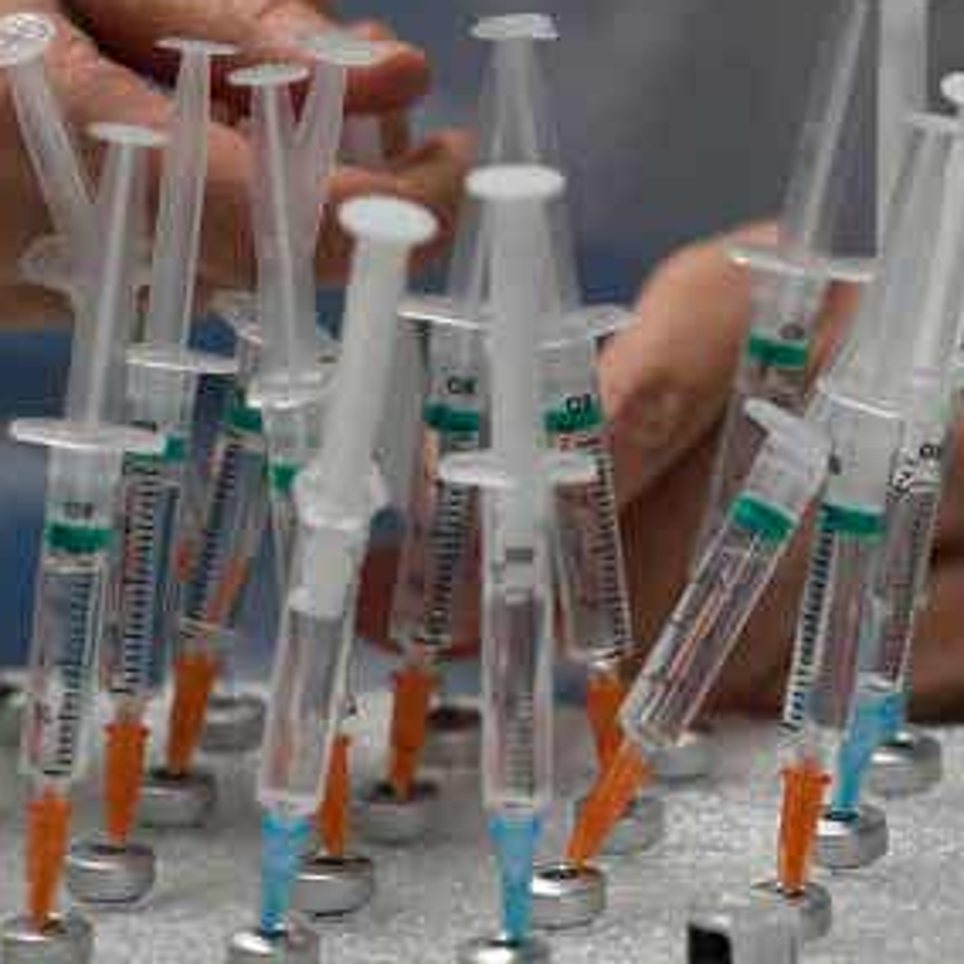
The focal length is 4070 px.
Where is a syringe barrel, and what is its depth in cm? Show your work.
Position in the image: (69, 612)
Edges: (49, 782), (86, 453)
Apparent size = √((86 − 49)² + (782 − 453)²) = 331 px
True size ≈ 4.7 cm
Depth = focal length × true size ÷ apparent size = 4070 × 4.7 ÷ 331 = 57.8 cm
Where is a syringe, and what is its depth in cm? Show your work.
Position in the image: (151, 483)
Edges: (110, 897), (198, 42)
Apparent size = √((198 − 110)² + (897 − 42)²) = 860 px
True size ≈ 12.6 cm
Depth = focal length × true size ÷ apparent size = 4070 × 12.6 ÷ 860 = 59.6 cm
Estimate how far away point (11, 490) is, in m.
0.836
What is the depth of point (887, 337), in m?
0.567
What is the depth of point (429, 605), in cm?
62.2
